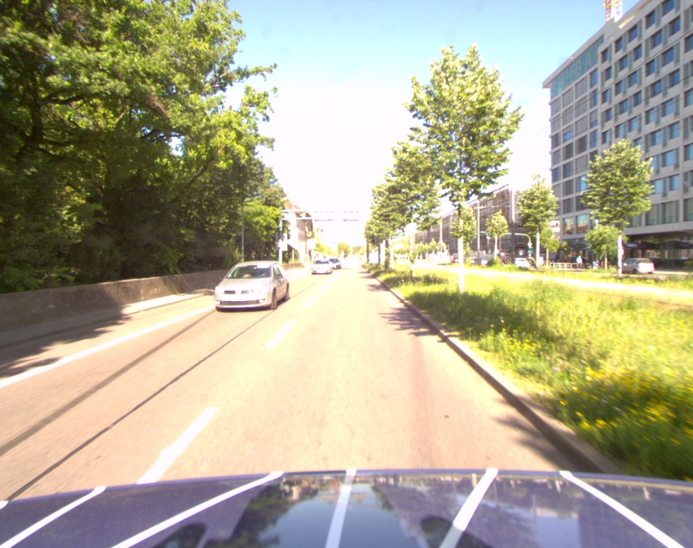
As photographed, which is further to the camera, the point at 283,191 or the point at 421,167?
the point at 283,191

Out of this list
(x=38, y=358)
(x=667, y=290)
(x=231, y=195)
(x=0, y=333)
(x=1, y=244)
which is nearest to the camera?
(x=38, y=358)

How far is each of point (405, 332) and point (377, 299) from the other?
6.57 meters

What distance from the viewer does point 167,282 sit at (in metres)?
16.9

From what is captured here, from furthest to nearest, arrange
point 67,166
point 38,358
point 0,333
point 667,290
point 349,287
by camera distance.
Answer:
point 349,287
point 667,290
point 67,166
point 0,333
point 38,358

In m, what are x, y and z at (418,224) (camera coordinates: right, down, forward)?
(3.90, -2.70, 22.45)

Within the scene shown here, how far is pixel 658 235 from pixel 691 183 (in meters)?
9.49

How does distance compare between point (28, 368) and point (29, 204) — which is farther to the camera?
point (29, 204)

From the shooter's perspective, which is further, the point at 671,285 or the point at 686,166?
the point at 686,166

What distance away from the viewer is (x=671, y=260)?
158ft

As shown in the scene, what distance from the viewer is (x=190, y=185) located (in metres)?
20.6

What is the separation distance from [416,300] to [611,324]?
16.9 ft

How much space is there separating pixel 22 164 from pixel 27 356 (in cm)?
552

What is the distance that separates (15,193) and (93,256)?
12.4 feet

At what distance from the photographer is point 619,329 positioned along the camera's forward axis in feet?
23.6

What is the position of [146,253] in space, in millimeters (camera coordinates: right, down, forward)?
(-8231, -841, 17296)

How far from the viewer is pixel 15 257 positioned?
9958 millimetres

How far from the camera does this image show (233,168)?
27.6m

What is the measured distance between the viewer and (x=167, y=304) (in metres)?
15.3

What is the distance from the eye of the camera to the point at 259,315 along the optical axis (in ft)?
40.0

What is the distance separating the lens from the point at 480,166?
448 inches

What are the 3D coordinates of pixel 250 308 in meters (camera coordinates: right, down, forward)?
(-2.70, 0.97, 11.87)

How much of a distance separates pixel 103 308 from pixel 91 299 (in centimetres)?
64
